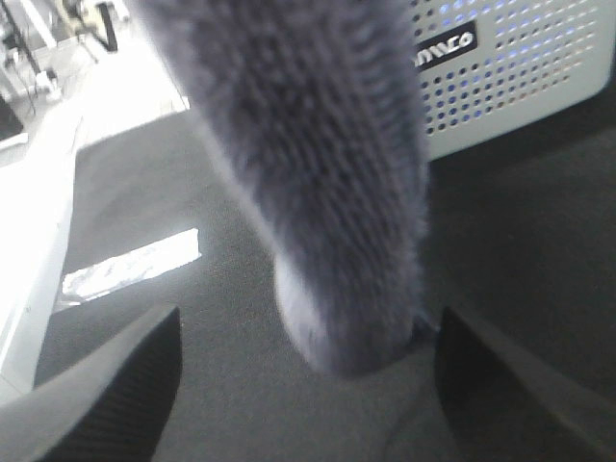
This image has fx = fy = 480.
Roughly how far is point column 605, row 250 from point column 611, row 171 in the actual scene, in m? 0.07 m.
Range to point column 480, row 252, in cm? 31 cm.
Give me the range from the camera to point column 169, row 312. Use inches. 4 in.
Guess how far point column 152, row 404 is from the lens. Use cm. 10 cm.
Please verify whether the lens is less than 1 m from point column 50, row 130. No.
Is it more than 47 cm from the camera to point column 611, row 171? No.
